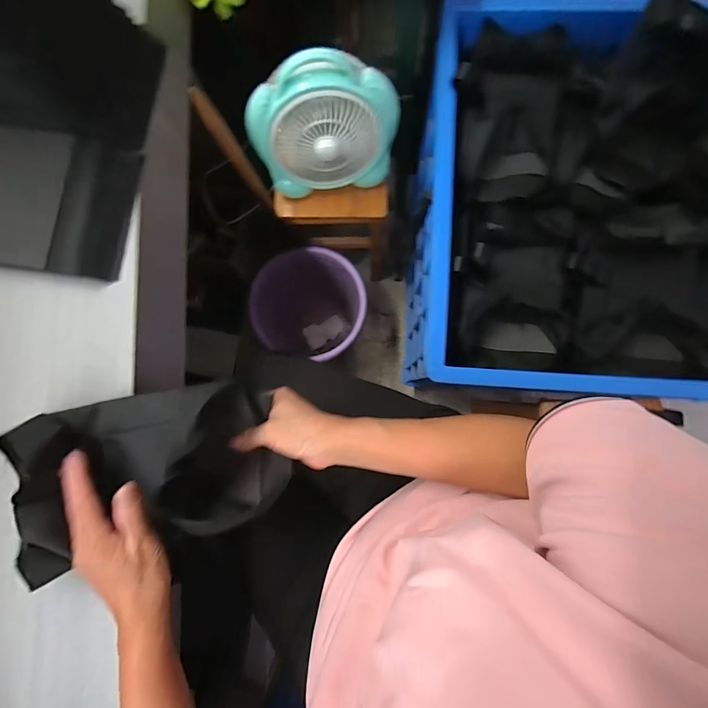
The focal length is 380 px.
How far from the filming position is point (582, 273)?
1.925 feet

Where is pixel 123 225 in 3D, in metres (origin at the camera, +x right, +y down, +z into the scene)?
(-0.266, -0.149, 0.436)

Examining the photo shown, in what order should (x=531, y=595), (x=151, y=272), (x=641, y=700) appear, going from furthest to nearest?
1. (x=151, y=272)
2. (x=531, y=595)
3. (x=641, y=700)

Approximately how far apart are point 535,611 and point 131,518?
1.055ft

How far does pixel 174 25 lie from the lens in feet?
1.722

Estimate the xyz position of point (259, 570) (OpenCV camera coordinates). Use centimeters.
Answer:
(-11.3, 26.0, 45.3)

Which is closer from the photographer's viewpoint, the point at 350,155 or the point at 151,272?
the point at 151,272

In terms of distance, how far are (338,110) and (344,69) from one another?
0.167 feet

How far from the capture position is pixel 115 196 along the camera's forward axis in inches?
16.93

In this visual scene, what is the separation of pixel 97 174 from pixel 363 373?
0.821 m

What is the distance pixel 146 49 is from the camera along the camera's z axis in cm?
44.0

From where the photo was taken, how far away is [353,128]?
0.607 m

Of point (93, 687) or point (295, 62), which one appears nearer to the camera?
point (93, 687)

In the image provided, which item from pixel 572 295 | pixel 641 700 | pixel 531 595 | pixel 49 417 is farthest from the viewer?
pixel 572 295

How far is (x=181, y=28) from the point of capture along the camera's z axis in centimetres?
54.6

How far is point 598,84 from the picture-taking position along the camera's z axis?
597mm

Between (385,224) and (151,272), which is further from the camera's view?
(385,224)

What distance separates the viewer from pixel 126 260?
1.426 ft

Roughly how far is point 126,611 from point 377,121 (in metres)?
0.697

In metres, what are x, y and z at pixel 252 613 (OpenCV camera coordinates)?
(-0.116, 0.296, 0.430)

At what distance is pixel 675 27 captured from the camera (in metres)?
0.527

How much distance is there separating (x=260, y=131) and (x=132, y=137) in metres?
0.223

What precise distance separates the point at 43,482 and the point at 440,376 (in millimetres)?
476
